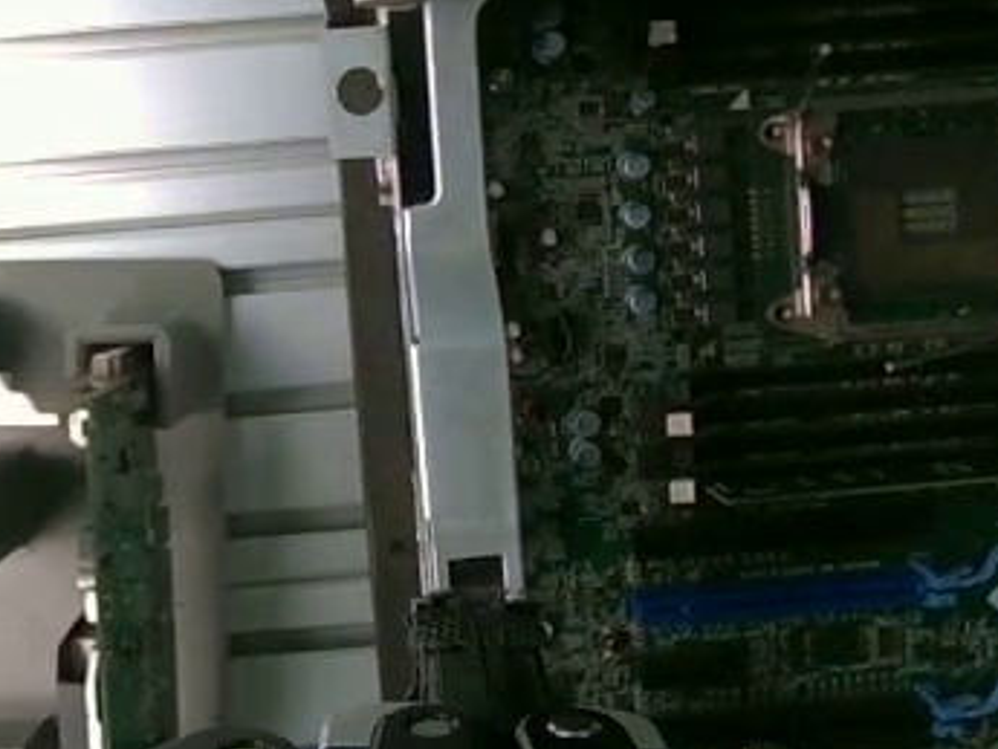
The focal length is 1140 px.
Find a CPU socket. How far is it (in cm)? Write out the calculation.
Pixel: (927, 189)
Edge pixels: (910, 97), (923, 334)
Span in pixels = √((923 − 910)² + (334 − 97)²) = 237 px
Actual span ≈ 7.3 cm
Depth = focal length × actual span ÷ span in pixels = 1140 × 7.3 ÷ 237 = 35.1 cm
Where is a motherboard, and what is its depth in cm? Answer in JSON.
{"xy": [921, 281], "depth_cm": 35.1}
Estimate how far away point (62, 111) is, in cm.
36.5
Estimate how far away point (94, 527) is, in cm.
28.8
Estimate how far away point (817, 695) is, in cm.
35.8
